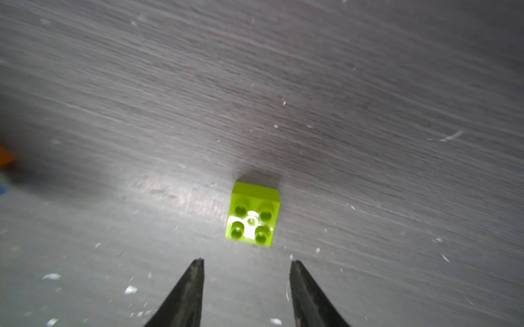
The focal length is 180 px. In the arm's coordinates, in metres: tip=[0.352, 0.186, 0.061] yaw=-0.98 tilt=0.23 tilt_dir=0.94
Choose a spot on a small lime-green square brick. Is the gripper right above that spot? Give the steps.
Small lime-green square brick: pixel (252, 217)
Going straight down, the gripper lands at: (266, 238)
Offset right in the picture ≈ -0.009 m
Offset up in the picture ≈ 0.013 m
Picture right, in the arm's axes = (cos(yaw), sin(yaw)) = (cos(-0.98), sin(-0.98)) = (0.557, -0.830)
Picture up, in the arm's axes = (-sin(yaw), cos(yaw)) = (0.830, 0.557)
Move = offset right × picture right + offset up × picture up = -0.009 × (0.557, -0.830) + 0.013 × (0.830, 0.557) = (0.006, 0.015) m
New position = tip + move = (0.352, 0.186) + (0.006, 0.015) = (0.358, 0.201) m
Length of the move = √(0.006² + 0.015²) = 0.016 m
Lined up (within 0.02 m)? 0.016 < 0.02, so yes
